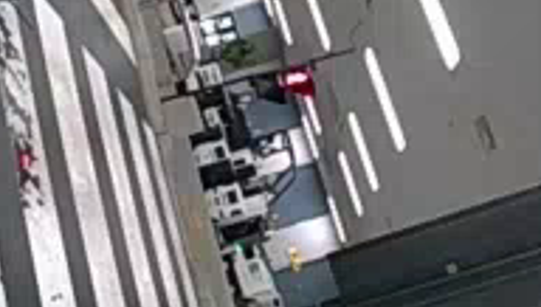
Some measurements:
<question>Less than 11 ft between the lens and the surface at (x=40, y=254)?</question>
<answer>Yep</answer>
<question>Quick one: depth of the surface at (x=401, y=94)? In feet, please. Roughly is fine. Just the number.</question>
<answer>20</answer>
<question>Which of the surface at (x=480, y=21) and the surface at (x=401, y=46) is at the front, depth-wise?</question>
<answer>surface at (x=480, y=21)</answer>
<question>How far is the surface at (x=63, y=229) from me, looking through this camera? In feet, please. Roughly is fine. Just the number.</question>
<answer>10</answer>
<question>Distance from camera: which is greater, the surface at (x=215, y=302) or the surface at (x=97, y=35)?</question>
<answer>surface at (x=215, y=302)</answer>
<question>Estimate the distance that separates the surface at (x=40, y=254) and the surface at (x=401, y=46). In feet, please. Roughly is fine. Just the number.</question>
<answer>13</answer>
